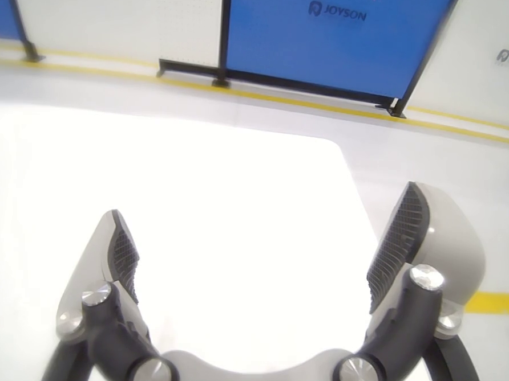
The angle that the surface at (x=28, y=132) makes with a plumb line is 90°.
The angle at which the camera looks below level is 43°.
